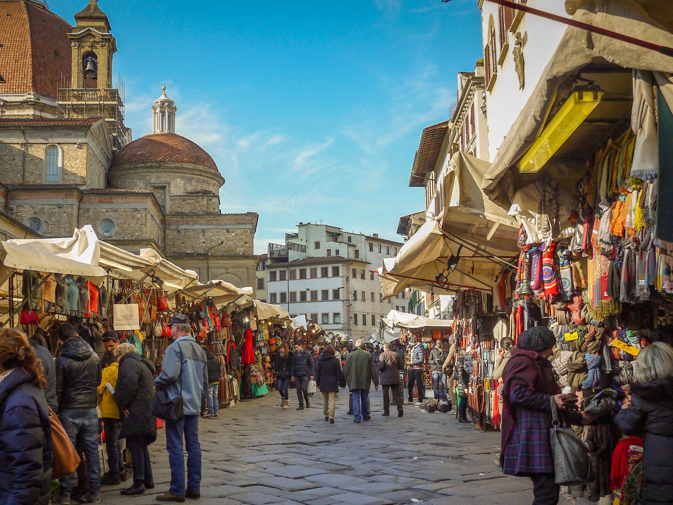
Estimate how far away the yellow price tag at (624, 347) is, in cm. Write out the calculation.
Opposite edges: (612, 341), (639, 353)
Physical size ~ 24.3 cm
Apparent size = sqrt((639 - 612)**2 + (353 - 341)**2) = 30 px
Focal length ~ 650 px
Distance = focal length * physical size / apparent size = 650 * 24.3 / 30 = 526.5 cm
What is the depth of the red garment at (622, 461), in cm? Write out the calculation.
Opposite edges: (638, 437), (610, 489)
Physical size ~ 43.4 cm
Apparent size = sqrt((638 - 610)**2 + (489 - 437)**2) = 59 px
Distance = focal length * physical size / apparent size = 650 * 43.4 / 59 = 478.1 cm
